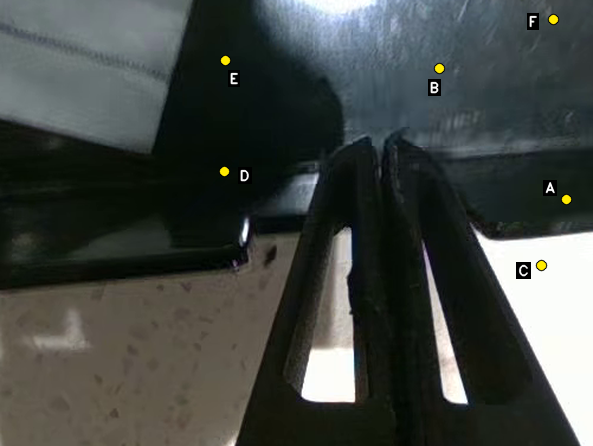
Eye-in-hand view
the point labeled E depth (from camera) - 16 centimetres.
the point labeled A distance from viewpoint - 14 centimetres.
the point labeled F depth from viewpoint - 17 centimetres.
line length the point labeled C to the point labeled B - 6 centimetres.
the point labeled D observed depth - 17 centimetres.
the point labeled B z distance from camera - 17 centimetres.
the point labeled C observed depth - 20 centimetres.
